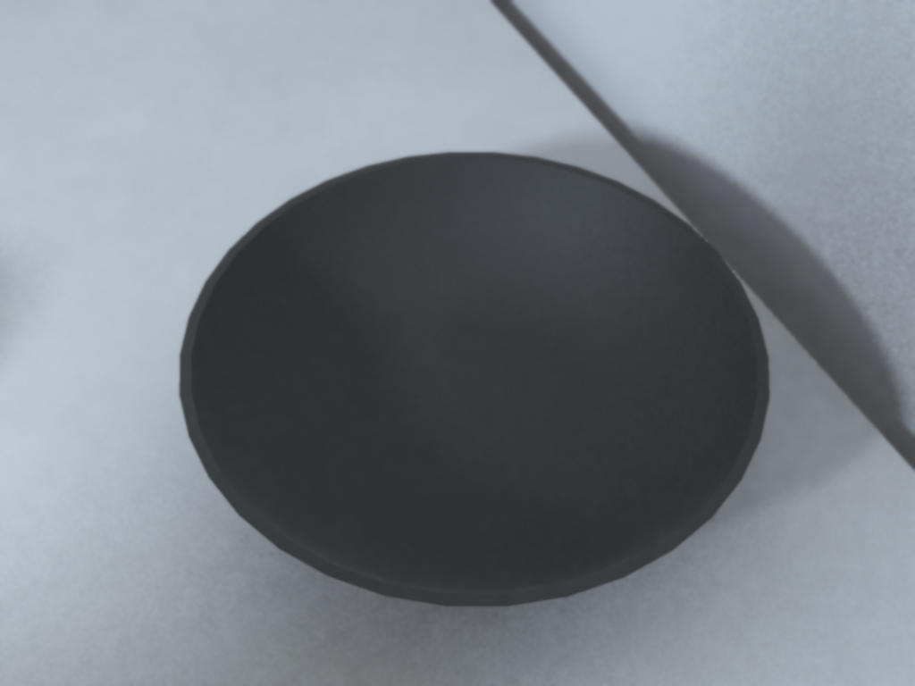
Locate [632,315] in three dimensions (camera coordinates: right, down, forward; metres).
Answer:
(0.051, -0.008, 0.300)

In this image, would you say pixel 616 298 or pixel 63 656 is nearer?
pixel 63 656

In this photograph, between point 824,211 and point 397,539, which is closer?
point 397,539

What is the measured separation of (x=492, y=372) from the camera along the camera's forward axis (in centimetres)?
29.8

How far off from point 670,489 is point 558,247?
3.56 inches

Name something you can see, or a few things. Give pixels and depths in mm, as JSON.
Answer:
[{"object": "bowl", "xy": [474, 379], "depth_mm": 297}]

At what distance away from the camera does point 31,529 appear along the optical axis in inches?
10.58

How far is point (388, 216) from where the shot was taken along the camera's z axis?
1.026 ft

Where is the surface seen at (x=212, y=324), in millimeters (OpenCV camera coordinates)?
(-66, -5, 273)

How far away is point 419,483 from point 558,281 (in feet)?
0.263

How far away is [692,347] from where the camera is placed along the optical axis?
284 millimetres

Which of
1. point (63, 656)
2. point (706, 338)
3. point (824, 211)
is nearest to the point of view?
point (63, 656)

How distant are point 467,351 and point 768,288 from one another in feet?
0.359

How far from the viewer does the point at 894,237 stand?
278 millimetres

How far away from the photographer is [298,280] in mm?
300

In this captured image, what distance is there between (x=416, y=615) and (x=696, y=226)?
18.7 centimetres

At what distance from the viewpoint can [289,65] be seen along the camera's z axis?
1.327 ft

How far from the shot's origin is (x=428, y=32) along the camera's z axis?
42.0 cm
